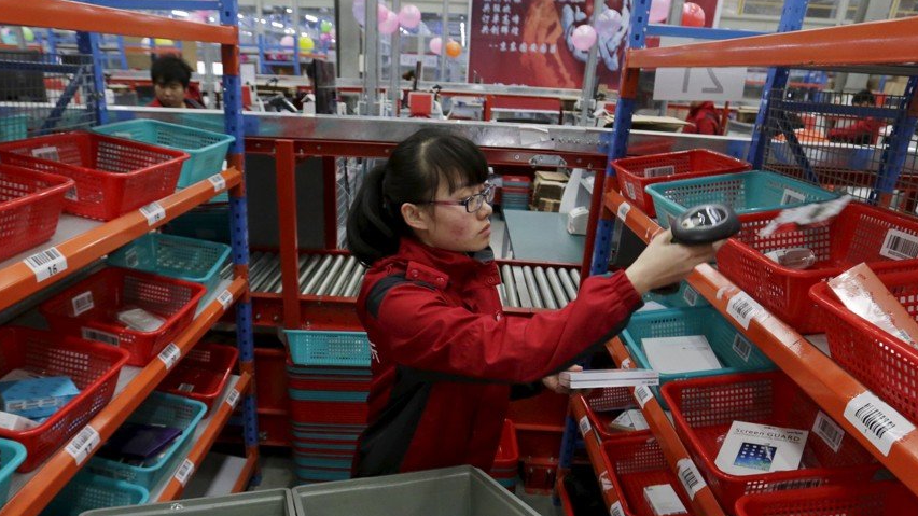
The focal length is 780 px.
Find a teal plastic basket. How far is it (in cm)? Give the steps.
Location: (735, 192)
Endpoints: (651, 195), (837, 194)
Apparent span = √((837 − 651)² + (195 − 194)²) = 186 px
Actual span ≈ 36.9 cm
Depth = focal length × actual span ÷ apparent span = 780 × 36.9 ÷ 186 = 154.7 cm
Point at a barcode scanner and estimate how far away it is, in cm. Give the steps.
Location: (701, 227)
Endpoints: (659, 289), (727, 207)
Apparent span = √((727 − 659)² + (289 − 207)²) = 107 px
Actual span ≈ 13.8 cm
Depth = focal length × actual span ÷ apparent span = 780 × 13.8 ÷ 107 = 100.6 cm
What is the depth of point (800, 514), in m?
1.084
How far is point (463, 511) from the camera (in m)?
1.114
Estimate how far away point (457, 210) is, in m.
1.169
